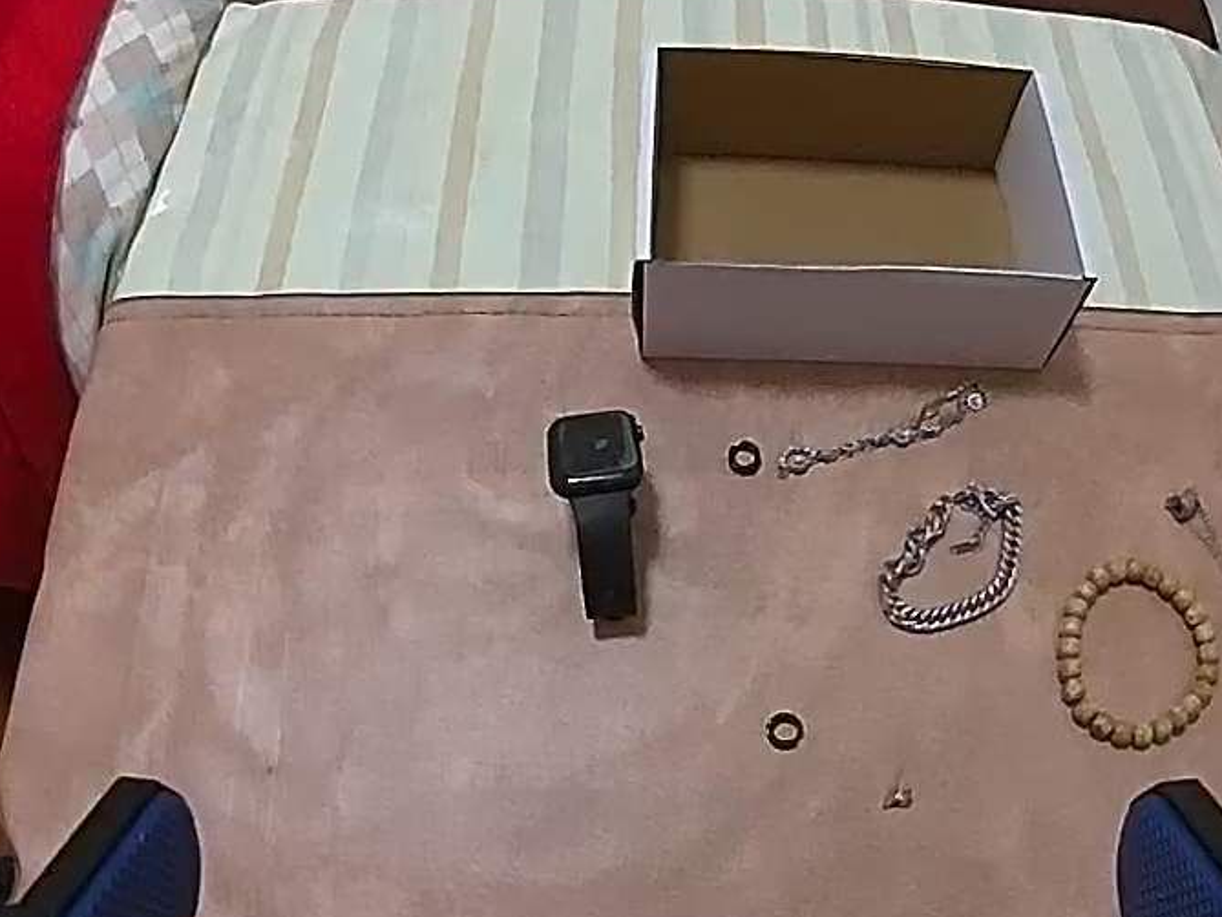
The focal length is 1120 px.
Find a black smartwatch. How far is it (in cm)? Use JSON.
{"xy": [598, 499], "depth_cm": 40.1}
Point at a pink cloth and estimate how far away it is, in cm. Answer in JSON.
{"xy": [371, 682], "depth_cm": 41.4}
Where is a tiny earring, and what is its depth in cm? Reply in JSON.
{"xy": [899, 790], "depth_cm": 39.7}
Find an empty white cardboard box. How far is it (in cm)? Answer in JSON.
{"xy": [861, 300], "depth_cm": 43.5}
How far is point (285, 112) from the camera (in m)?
0.544
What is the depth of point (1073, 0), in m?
1.250
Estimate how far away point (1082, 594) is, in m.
0.428
